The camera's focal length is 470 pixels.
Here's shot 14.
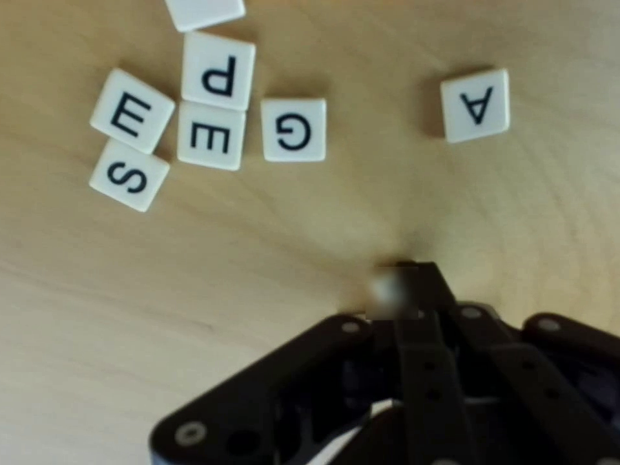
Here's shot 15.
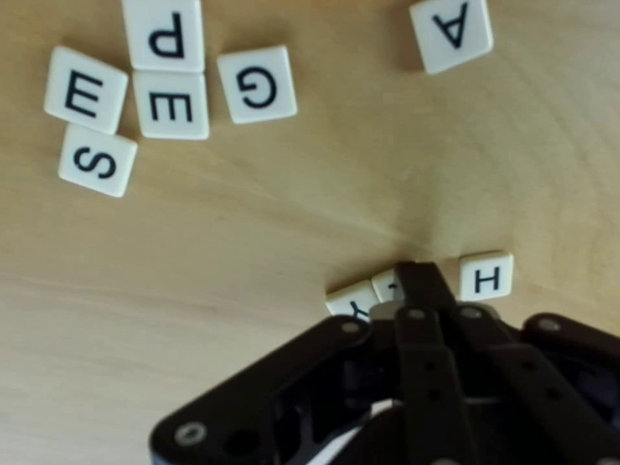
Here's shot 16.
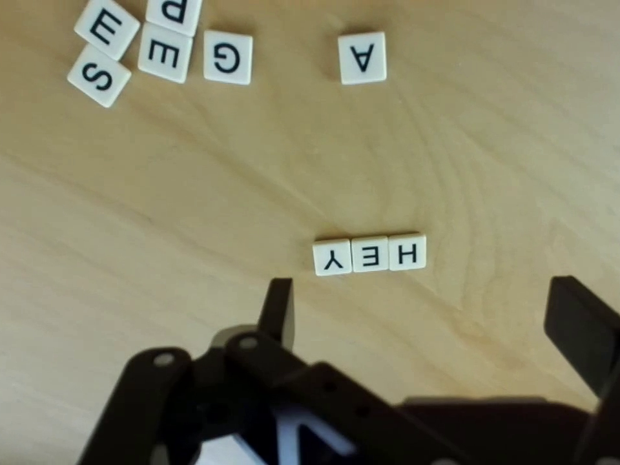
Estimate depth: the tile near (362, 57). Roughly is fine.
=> 19 centimetres
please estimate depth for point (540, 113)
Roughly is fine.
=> 21 centimetres
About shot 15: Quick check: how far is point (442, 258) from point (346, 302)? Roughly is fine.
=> 4 centimetres
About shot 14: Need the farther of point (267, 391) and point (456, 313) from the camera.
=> Point (456, 313)
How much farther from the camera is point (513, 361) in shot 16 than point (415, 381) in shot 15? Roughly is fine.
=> 18 centimetres
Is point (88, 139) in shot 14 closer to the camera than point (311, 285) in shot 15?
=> Yes
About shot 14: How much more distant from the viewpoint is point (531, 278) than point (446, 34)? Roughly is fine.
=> 4 centimetres
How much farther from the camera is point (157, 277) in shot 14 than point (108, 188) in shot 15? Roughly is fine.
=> 3 centimetres
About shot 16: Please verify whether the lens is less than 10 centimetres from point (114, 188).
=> No
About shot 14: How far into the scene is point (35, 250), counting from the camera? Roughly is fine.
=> 17 centimetres
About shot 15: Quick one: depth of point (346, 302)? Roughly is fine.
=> 18 centimetres
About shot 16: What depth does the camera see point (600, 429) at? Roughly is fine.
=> 7 centimetres
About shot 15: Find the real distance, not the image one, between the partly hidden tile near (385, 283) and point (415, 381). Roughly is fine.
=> 8 centimetres
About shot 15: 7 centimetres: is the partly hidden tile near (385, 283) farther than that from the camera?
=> Yes
